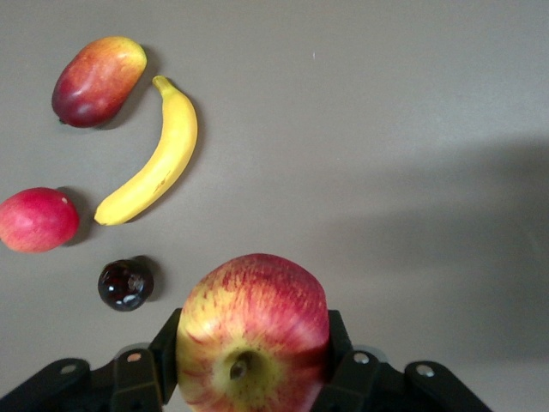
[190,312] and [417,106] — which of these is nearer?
[190,312]

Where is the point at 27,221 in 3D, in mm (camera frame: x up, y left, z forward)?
(-12, 274, 360)

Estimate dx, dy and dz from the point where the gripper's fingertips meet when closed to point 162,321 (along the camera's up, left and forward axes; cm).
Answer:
(-8.5, 14.0, 27.1)

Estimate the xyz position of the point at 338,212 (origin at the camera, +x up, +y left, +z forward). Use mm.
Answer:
(-3, -75, 407)

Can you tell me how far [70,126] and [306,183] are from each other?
0.930 feet

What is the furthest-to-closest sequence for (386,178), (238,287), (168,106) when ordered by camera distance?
(386,178) > (168,106) > (238,287)

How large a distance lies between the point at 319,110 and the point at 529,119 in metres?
0.245

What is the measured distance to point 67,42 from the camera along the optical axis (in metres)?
0.402

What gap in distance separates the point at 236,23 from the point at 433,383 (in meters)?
0.409

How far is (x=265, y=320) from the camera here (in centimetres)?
12.1

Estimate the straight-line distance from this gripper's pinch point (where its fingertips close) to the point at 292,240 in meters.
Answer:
0.252

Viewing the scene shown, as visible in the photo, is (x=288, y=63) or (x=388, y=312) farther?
(x=388, y=312)

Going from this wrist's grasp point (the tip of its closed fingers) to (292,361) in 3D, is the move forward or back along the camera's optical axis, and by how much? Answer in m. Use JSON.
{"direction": "back", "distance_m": 0.040}

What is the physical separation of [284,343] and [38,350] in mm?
485

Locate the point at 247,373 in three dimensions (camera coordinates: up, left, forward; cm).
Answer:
(-6.4, 1.2, 12.9)

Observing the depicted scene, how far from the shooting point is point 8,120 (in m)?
0.415

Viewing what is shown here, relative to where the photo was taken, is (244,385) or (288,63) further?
(288,63)

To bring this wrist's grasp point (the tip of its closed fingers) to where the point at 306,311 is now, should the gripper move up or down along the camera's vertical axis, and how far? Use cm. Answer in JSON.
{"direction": "up", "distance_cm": 2.3}

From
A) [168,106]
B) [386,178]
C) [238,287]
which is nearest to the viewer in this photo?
[238,287]

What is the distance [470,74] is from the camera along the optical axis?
1.254ft

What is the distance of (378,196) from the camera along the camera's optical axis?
402 mm

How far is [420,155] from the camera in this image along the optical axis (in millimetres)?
394

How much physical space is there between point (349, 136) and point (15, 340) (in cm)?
51.8

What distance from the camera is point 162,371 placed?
0.402 feet

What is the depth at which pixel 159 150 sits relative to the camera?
1.218ft

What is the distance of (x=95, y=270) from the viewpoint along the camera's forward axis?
1.417ft

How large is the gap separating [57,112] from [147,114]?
0.094 m
